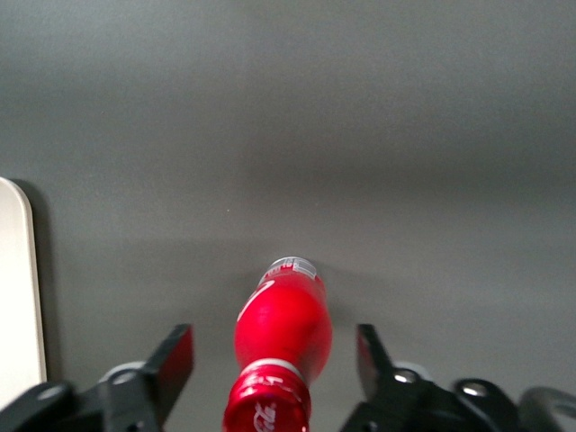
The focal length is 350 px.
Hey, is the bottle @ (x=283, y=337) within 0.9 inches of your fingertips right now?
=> yes
